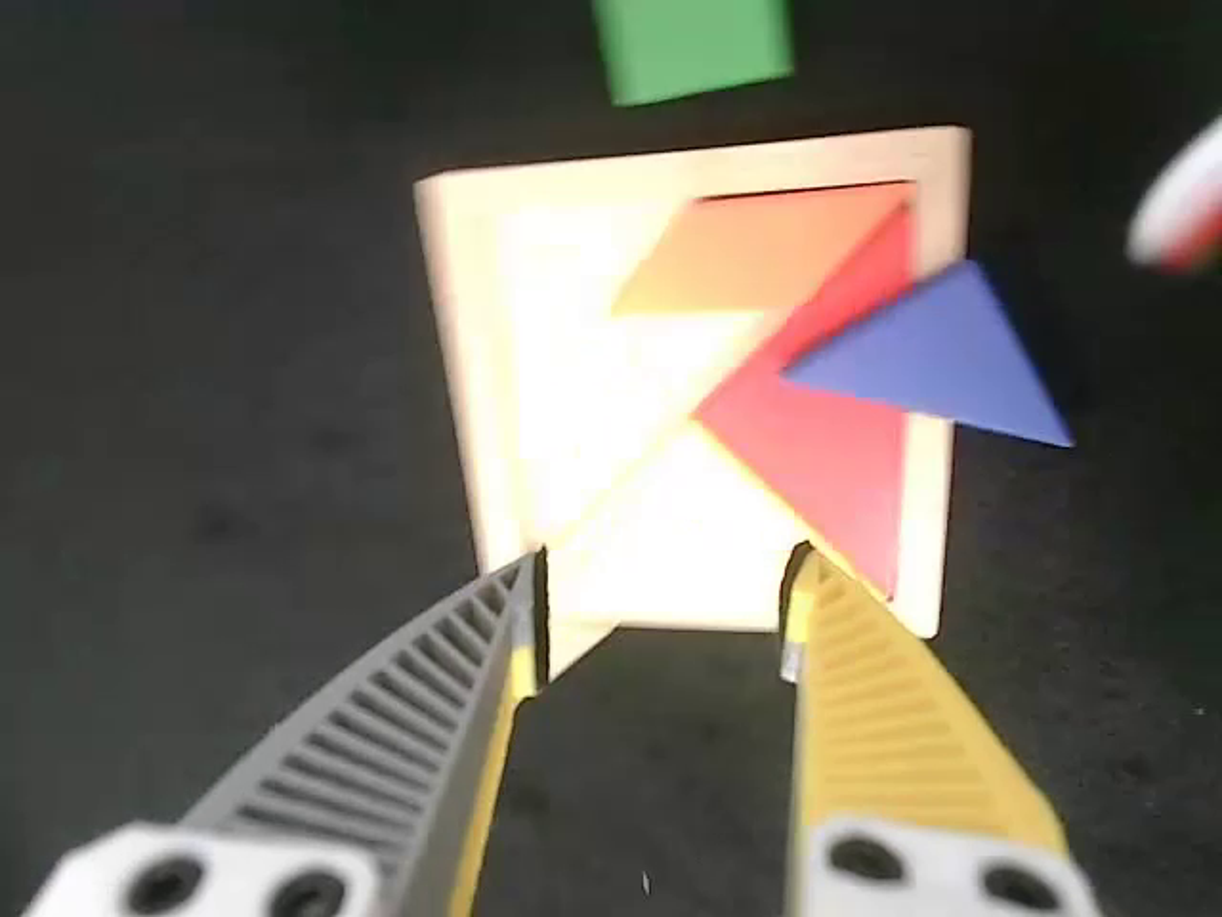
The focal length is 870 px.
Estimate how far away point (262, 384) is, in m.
0.263
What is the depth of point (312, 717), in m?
0.094
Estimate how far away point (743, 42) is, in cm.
18.9
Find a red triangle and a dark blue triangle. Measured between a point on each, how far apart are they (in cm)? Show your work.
Red triangle: at (825, 449), depth ≈ 22.1 cm
Dark blue triangle: at (940, 352), depth ≈ 19.9 cm
Gap across the image ≈ 3.0 cm
Depth gap = 22.1 − 19.9 = 2.2 cm
Total distance = √(gap across the image² + depth gap²) = √(3.0² + 2.2²) = 3.7 cm
